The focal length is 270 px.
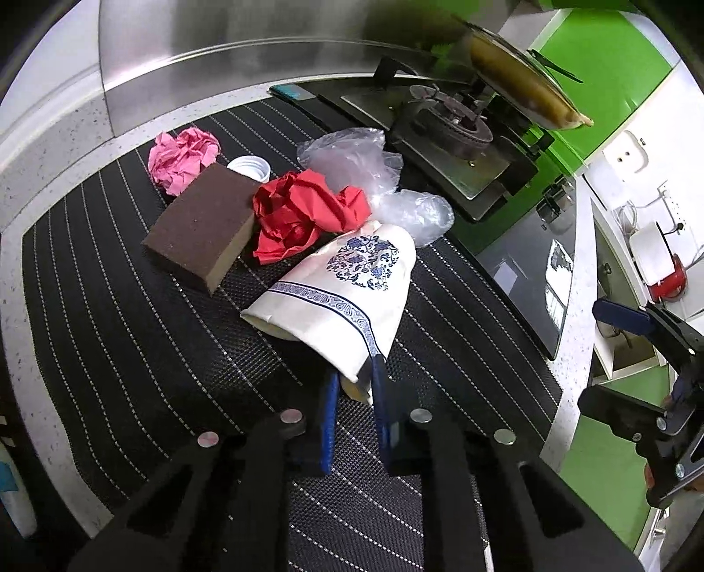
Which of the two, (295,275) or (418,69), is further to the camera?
(418,69)

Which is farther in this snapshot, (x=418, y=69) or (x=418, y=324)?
(x=418, y=69)

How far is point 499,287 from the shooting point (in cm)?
20.9

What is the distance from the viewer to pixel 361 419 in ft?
0.45

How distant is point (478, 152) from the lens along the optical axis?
0.27 meters

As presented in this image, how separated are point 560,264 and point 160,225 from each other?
1.306 feet

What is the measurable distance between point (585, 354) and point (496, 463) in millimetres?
311

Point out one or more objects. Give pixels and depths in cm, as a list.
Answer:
- cloth bag (348, 286): 11.9 cm

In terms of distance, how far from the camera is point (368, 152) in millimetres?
130

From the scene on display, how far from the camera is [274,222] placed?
0.13m

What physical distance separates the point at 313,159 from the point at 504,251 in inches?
7.67

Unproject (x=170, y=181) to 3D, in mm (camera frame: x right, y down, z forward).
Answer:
(-117, -74, 130)

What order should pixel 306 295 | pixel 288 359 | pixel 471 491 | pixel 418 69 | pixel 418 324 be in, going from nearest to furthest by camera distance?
pixel 471 491 → pixel 306 295 → pixel 288 359 → pixel 418 324 → pixel 418 69

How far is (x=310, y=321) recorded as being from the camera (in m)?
0.11

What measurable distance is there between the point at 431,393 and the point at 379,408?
0.08 metres

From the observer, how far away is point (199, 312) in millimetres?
130

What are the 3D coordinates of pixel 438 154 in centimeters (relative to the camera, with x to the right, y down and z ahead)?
(9.0, -15.5, 25.2)

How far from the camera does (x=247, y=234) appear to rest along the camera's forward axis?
142mm
